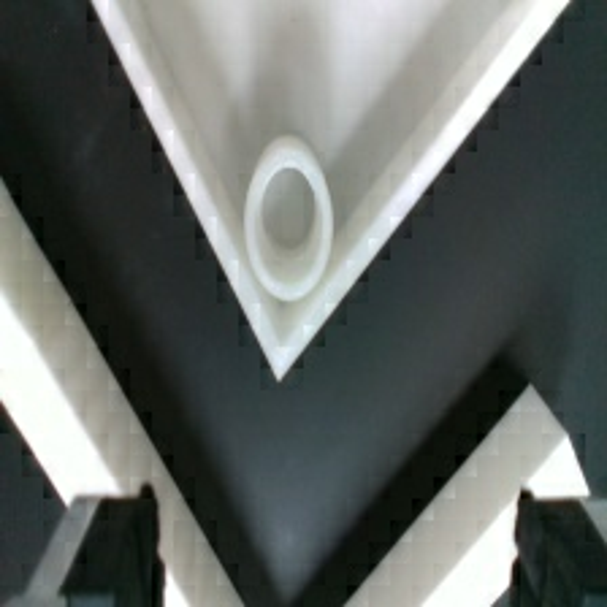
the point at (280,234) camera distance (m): 0.178
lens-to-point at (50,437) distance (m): 0.168
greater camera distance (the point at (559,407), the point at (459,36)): point at (559,407)
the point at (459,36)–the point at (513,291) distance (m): 0.070
